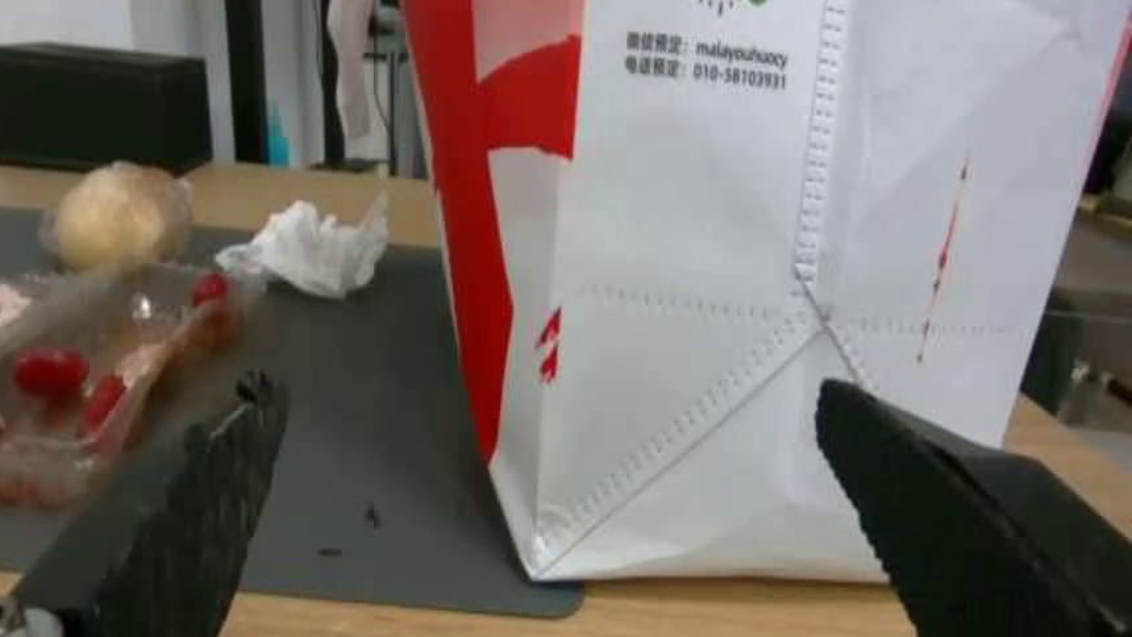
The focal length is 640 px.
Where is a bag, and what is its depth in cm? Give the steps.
Position in the image: (777, 244)
Opposite edges: (444, 254), (1061, 254)
Apparent size = 1061 − 444 = 617 px
Physical size ≈ 25.3 cm
Distance = focal length × physical size / apparent size = 640 × 25.3 / 617 = 26.2 cm
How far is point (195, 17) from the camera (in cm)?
95.5
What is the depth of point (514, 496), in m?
0.284
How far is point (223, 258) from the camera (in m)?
0.514
